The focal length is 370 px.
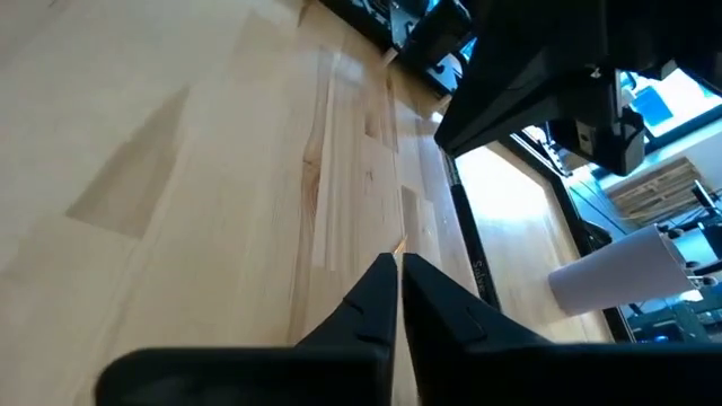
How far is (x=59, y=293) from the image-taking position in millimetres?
143

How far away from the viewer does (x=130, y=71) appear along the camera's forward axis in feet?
0.699

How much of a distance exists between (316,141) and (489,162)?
31.6 centimetres

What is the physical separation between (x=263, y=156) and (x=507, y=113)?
158mm

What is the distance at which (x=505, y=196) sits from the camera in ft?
1.655

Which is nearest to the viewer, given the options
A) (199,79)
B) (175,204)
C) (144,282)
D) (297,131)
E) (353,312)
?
(353,312)

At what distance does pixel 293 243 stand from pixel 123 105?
12.3cm

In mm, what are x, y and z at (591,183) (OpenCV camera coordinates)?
(2783, -244, 4539)

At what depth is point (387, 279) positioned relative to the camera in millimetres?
84

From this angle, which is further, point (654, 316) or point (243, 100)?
point (654, 316)

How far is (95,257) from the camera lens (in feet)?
0.515

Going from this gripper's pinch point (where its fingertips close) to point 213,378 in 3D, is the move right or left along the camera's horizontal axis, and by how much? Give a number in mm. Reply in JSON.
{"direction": "left", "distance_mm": 25}

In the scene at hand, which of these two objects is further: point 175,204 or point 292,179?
point 292,179

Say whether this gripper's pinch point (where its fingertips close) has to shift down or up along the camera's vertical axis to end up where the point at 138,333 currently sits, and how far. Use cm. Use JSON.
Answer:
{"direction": "down", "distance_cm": 3.7}

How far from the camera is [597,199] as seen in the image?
14.030 ft

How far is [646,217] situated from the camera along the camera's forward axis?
15.406 ft

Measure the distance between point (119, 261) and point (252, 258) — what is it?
0.064 metres

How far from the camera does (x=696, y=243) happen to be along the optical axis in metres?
2.952

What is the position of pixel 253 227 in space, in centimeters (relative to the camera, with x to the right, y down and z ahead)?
(-6.9, 1.5, 21.7)

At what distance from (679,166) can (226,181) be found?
5.813m

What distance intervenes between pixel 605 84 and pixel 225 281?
20.7 centimetres

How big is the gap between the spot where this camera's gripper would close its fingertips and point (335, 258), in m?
0.144

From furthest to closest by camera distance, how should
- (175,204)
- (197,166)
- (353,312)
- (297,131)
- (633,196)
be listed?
1. (633,196)
2. (297,131)
3. (197,166)
4. (175,204)
5. (353,312)

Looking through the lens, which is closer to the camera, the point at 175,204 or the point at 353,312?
the point at 353,312

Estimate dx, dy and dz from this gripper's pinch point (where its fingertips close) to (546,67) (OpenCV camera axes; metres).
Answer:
(0.067, -0.077, 0.049)

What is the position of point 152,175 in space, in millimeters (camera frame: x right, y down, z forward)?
(-114, -15, 192)

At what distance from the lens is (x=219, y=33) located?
282 mm
